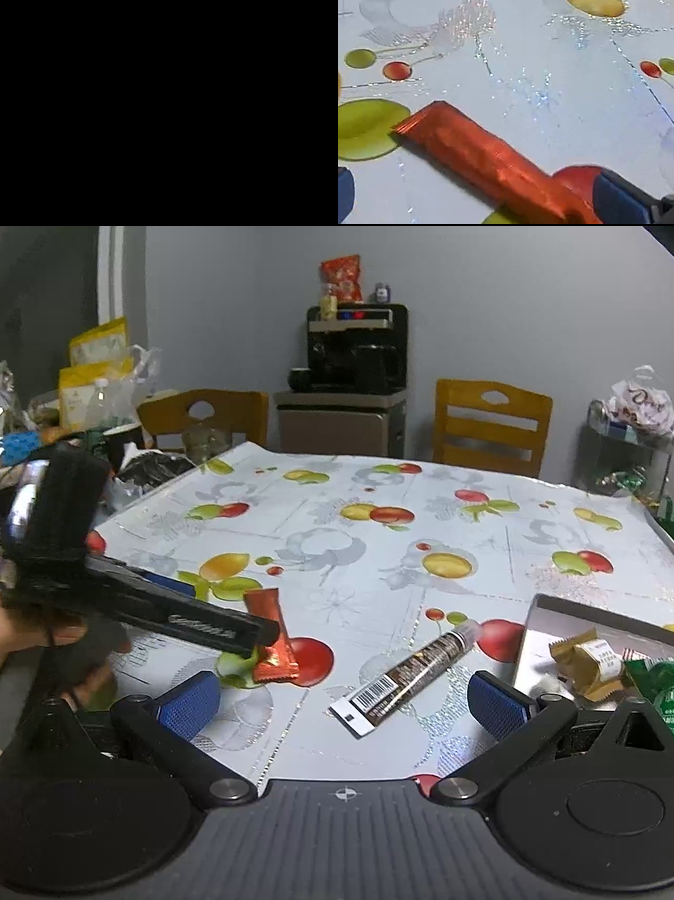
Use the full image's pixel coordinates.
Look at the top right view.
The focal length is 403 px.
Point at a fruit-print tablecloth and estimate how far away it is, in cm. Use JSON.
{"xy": [441, 18], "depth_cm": 28.5}
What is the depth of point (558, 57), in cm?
26.3
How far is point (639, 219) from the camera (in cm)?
10.3
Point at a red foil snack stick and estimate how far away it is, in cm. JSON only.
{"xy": [495, 165], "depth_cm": 18.0}
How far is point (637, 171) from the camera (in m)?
0.20
